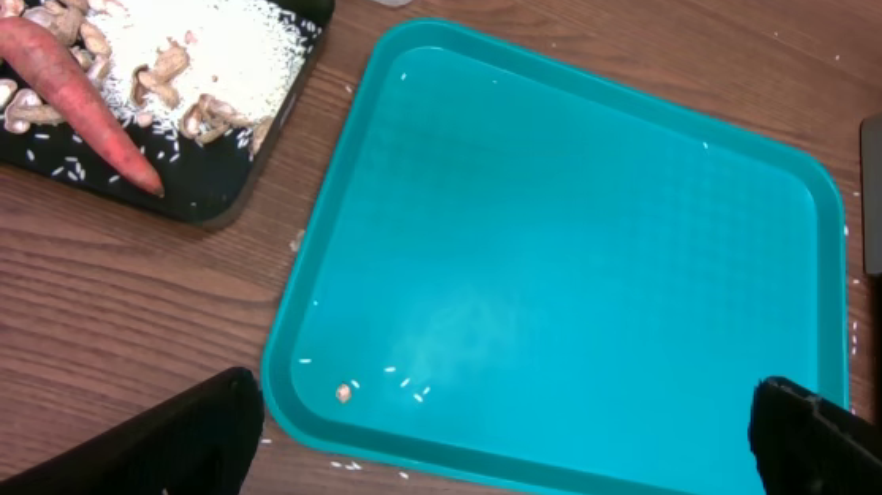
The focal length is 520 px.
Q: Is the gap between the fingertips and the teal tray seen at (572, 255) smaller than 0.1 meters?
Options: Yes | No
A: No
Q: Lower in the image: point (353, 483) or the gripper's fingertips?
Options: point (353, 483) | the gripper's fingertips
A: point (353, 483)
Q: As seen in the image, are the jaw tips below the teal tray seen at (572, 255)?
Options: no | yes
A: yes
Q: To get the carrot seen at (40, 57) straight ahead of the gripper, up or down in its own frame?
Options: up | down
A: up
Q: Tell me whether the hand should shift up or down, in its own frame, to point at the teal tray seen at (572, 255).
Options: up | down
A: down
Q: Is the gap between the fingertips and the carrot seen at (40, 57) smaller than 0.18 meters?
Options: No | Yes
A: No
